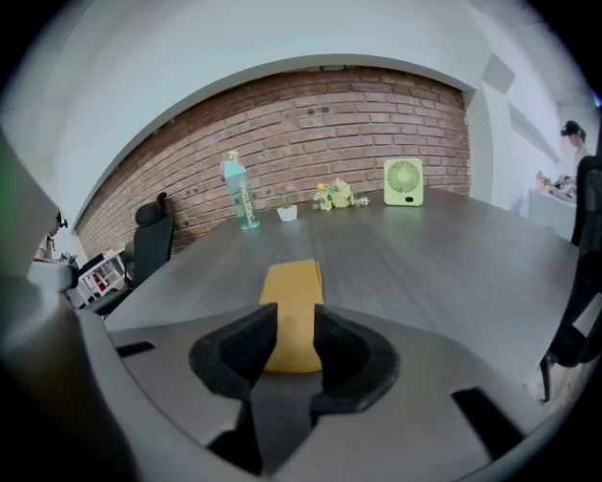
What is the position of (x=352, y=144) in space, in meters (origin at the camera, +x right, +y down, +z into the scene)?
(0.264, -0.486, 0.623)

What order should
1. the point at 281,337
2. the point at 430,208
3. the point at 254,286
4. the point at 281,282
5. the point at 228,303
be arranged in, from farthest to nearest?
1. the point at 430,208
2. the point at 254,286
3. the point at 228,303
4. the point at 281,282
5. the point at 281,337

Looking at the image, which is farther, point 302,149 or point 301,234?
point 302,149

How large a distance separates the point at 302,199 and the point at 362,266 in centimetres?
59.8

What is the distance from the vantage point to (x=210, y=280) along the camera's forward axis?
25.2 centimetres

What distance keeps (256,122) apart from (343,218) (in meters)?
0.649

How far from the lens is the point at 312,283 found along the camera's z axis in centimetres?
15.9

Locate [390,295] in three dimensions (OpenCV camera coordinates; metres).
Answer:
(0.110, 0.067, 0.156)

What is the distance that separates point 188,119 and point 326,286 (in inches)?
41.93

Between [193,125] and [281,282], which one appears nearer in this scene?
[281,282]

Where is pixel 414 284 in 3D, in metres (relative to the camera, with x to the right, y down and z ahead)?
(0.149, 0.059, 0.158)

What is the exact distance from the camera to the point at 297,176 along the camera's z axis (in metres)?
0.697

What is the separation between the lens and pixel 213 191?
72.3cm

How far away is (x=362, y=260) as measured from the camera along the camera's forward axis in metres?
0.230

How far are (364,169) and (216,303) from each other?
32.35 inches

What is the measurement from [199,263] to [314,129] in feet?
2.431

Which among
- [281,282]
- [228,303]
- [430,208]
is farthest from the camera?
[430,208]

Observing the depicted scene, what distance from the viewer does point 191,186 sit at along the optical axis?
706 mm

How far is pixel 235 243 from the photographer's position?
1.316ft

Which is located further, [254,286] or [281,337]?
[254,286]

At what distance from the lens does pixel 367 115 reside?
1.806ft

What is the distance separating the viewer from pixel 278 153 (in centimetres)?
64.6

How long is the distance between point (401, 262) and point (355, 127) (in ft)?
2.379
